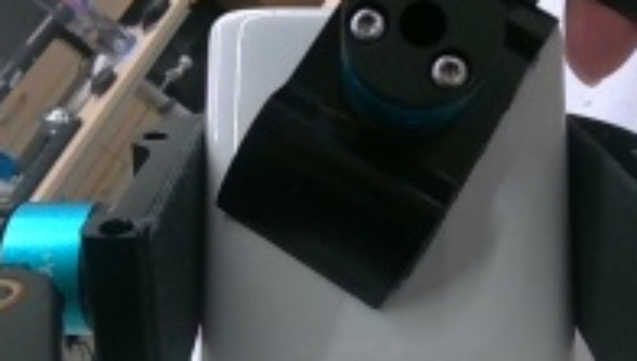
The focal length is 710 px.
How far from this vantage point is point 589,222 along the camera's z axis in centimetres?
8.2

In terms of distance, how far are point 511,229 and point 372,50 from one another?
28 mm

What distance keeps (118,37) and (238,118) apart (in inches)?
65.50

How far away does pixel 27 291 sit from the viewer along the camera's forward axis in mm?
66

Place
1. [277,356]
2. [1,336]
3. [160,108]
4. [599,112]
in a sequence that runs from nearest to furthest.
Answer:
[1,336] → [277,356] → [599,112] → [160,108]

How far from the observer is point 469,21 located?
0.064 meters

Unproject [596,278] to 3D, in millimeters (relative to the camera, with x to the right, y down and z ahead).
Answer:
(32, 11, 81)

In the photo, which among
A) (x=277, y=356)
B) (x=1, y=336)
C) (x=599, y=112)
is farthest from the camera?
(x=599, y=112)

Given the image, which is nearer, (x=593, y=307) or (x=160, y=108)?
(x=593, y=307)

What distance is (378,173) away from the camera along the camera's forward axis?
0.241 ft

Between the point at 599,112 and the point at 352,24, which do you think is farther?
the point at 599,112

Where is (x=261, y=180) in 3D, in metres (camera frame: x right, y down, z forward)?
(-0.006, 0.000, 0.075)

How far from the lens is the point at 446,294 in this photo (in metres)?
0.080

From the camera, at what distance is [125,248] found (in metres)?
0.066

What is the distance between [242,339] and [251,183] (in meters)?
0.021

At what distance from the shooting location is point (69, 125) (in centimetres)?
156.7

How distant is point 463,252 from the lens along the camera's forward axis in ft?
0.262

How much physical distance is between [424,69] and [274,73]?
0.084ft

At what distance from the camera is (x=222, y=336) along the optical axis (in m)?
0.084

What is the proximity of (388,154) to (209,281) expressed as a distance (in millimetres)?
27

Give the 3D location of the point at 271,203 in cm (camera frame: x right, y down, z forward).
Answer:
(-0.5, 0.2, 7.5)

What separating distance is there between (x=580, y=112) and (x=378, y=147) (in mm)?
226

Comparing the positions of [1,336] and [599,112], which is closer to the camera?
[1,336]
